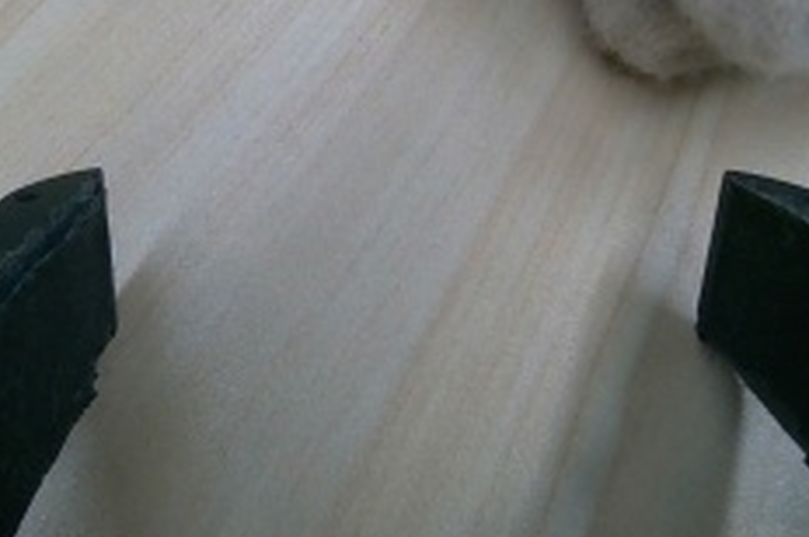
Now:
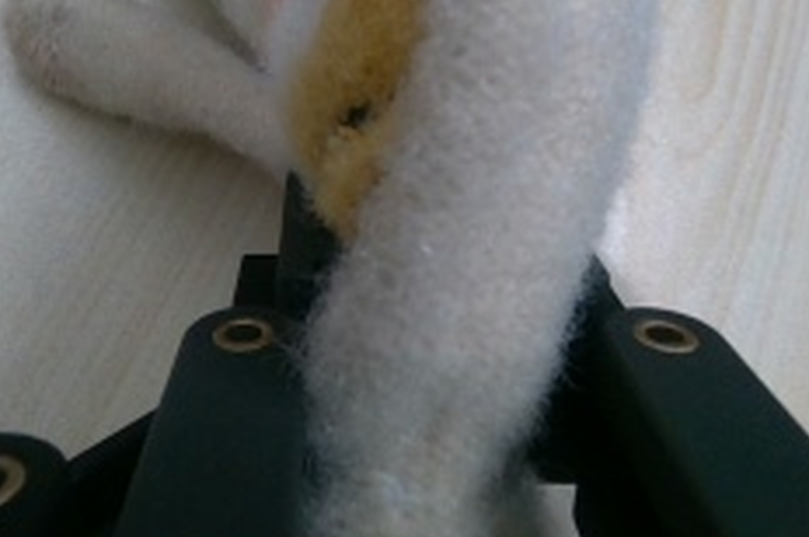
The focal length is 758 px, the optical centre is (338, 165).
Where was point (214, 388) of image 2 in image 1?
on the gripper
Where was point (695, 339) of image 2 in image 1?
on the gripper
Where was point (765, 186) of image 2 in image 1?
out of view
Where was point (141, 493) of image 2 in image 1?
on the gripper
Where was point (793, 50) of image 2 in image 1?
out of view
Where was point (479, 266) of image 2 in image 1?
out of view
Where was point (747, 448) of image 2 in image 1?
on the gripper
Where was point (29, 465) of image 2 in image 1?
on the gripper
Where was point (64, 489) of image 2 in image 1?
on the gripper
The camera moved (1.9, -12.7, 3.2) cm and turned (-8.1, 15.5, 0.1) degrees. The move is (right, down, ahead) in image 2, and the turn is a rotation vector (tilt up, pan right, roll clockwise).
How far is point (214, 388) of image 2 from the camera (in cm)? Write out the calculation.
Match in image 1: it moves with the camera, so can't triangulate
Estimated depth: about 6.8 cm
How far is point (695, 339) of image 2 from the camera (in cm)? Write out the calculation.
Match in image 1: it moves with the camera, so can't triangulate
Estimated depth: about 7.5 cm
